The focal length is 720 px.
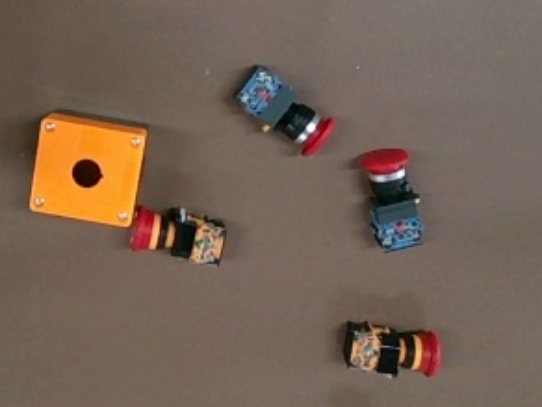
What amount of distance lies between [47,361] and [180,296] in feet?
0.43

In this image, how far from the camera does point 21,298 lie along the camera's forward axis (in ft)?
1.96

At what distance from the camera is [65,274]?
1.959 feet

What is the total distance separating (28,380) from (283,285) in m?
0.24

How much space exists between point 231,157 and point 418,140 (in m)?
0.15

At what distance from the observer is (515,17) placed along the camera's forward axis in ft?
1.95

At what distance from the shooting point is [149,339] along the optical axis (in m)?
0.62

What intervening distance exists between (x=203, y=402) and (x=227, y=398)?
2.2 cm

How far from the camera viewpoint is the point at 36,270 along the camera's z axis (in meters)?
0.59

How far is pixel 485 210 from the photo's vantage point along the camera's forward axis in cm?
63.1

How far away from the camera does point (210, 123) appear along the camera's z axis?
0.58 metres

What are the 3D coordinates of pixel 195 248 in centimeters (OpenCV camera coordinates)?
(-6.2, 3.6, 58.2)

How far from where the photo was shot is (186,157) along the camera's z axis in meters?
0.59

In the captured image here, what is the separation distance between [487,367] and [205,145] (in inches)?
12.43

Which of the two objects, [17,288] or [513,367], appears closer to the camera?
[17,288]

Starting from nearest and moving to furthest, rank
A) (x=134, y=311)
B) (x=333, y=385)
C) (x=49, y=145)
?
1. (x=49, y=145)
2. (x=134, y=311)
3. (x=333, y=385)

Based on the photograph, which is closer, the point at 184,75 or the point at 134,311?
the point at 184,75

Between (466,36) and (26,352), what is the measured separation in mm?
451

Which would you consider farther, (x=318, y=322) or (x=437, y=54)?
(x=318, y=322)

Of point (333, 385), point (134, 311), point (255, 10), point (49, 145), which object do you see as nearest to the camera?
point (49, 145)

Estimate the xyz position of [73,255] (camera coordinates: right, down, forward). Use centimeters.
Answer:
(-16.7, 4.4, 59.4)

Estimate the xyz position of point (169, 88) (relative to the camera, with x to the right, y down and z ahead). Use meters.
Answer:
(-0.082, -0.092, 0.570)

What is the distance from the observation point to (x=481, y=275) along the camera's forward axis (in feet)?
2.12
